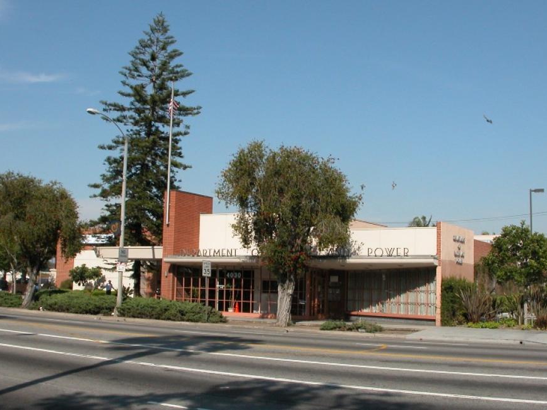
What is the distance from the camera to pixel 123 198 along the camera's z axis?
3434cm

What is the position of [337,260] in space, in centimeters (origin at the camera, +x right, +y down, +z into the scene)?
(288, 250, 3123)

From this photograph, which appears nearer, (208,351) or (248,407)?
(248,407)

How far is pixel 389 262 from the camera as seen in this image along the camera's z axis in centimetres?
3072

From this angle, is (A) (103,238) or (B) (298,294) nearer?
(B) (298,294)

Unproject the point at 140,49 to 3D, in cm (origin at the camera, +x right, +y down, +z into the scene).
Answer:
(-1033, -1207, 5452)

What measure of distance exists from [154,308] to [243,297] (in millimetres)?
6082

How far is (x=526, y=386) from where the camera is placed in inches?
512

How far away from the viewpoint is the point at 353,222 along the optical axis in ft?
116

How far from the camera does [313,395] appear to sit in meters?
11.7

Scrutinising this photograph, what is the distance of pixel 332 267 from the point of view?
34.3m

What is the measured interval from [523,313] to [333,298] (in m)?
9.48

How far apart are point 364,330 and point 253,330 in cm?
448

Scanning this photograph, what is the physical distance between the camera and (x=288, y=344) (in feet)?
68.6

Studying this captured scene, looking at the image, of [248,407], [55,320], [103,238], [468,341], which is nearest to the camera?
[248,407]

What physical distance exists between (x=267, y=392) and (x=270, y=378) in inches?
65.5

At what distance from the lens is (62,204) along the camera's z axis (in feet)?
121

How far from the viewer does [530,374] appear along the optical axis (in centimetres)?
1477

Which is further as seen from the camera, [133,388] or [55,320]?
[55,320]

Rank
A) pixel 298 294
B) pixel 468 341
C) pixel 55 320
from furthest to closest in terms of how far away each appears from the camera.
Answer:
pixel 298 294 > pixel 55 320 > pixel 468 341

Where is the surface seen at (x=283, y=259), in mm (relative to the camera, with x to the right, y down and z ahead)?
(424, 2279, 29216)

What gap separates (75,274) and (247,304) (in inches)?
1186

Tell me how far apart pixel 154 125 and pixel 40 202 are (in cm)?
1835
